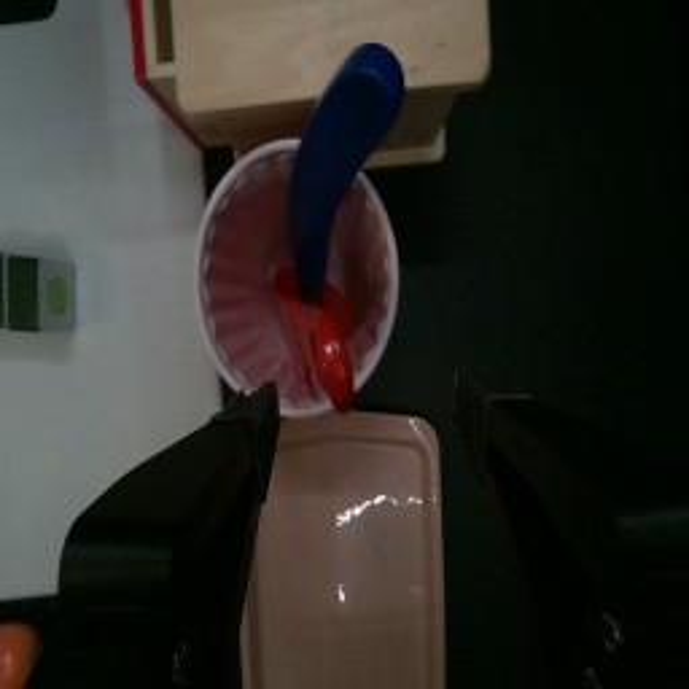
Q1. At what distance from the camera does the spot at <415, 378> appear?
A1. 31.7 cm.

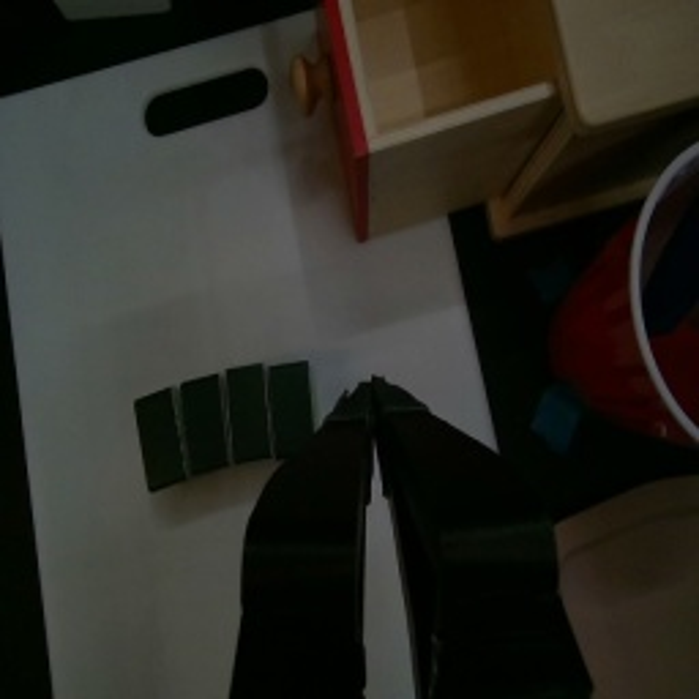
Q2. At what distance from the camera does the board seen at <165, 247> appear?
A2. 26.7 cm.

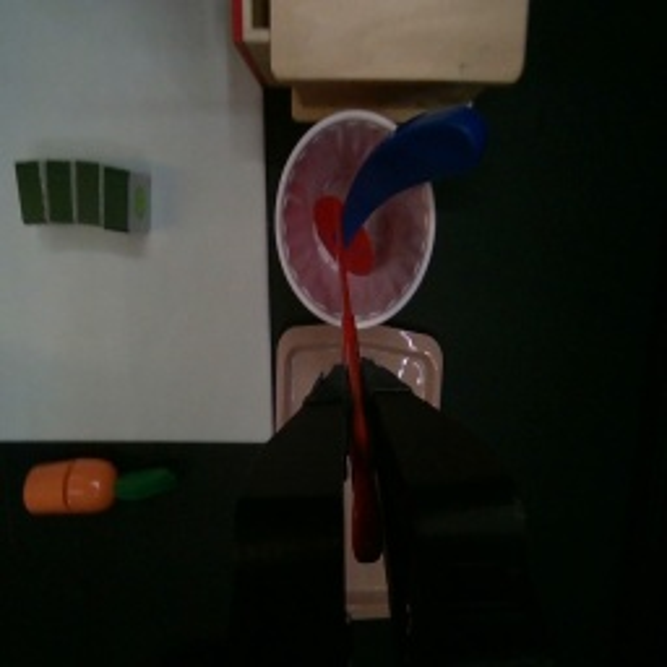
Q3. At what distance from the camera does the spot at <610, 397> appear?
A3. 38.6 cm.

